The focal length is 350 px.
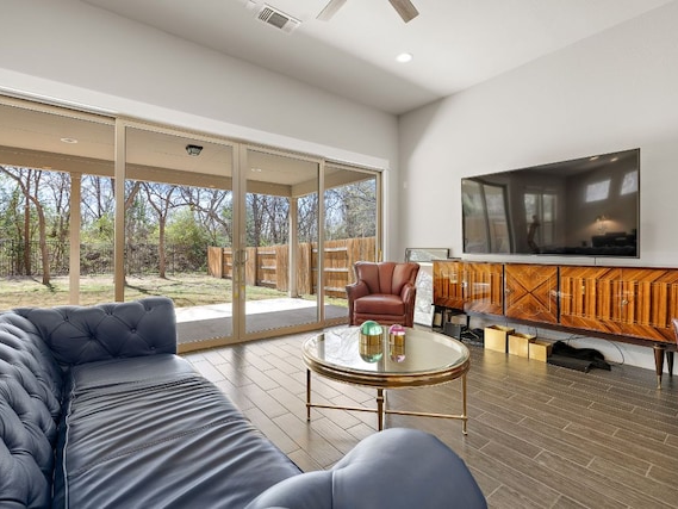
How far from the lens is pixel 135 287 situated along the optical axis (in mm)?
3507

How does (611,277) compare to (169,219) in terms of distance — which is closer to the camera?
(611,277)

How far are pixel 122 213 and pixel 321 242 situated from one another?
2.29 metres

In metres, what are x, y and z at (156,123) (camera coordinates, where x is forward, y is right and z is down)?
(3.43, -1.80, -1.29)

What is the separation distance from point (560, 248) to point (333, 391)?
2645mm

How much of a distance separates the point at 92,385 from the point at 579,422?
108 inches

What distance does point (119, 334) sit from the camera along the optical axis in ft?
6.63

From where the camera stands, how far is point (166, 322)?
2159 mm

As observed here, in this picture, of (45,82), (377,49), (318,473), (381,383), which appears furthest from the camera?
(377,49)

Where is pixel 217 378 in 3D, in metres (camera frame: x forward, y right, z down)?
(2.89, -1.01, 1.03)

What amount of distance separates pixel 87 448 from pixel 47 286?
4.22 m

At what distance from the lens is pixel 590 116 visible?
3.51 metres

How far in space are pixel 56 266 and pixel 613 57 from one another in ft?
21.4

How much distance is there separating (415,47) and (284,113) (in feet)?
5.40

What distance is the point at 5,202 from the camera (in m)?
3.79

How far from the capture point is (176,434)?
3.95 feet

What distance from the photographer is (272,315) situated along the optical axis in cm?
486

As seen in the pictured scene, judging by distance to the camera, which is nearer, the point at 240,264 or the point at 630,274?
the point at 630,274

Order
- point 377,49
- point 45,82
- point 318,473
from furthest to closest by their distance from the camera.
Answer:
point 377,49 > point 45,82 > point 318,473

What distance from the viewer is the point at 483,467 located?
1.73m

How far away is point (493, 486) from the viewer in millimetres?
1598

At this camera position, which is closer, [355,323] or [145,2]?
[145,2]

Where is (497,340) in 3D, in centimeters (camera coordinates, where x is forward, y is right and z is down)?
(376, 171, 92)
